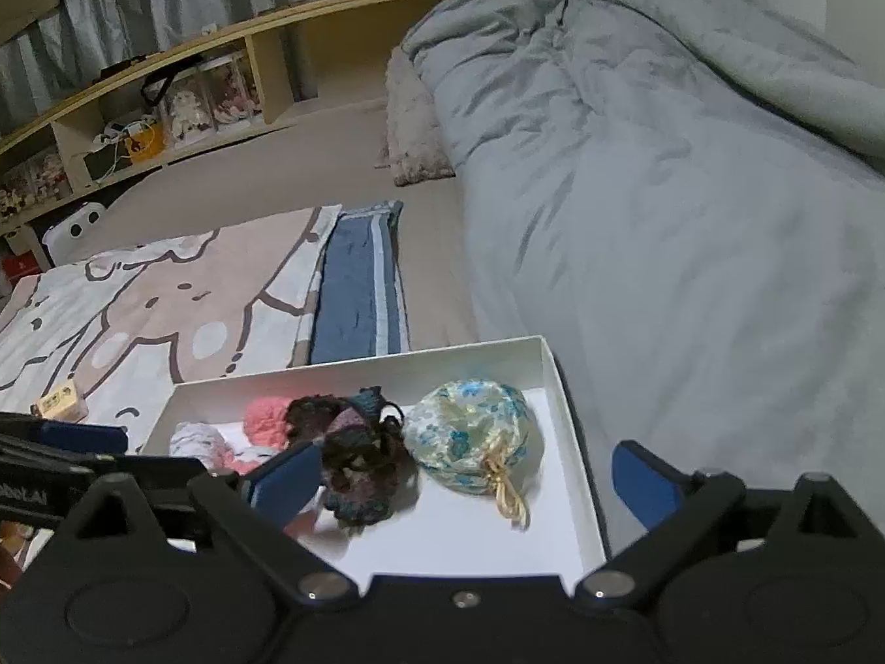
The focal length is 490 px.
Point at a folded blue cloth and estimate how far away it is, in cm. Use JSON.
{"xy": [359, 291], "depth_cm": 51.7}
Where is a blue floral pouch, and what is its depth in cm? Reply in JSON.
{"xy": [474, 435], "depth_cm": 30.8}
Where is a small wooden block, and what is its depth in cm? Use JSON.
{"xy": [59, 402], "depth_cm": 39.2}
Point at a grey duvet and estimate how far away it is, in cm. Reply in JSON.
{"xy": [689, 187], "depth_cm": 31.5}
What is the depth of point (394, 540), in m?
0.287
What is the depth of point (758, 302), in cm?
21.9
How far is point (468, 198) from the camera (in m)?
0.563
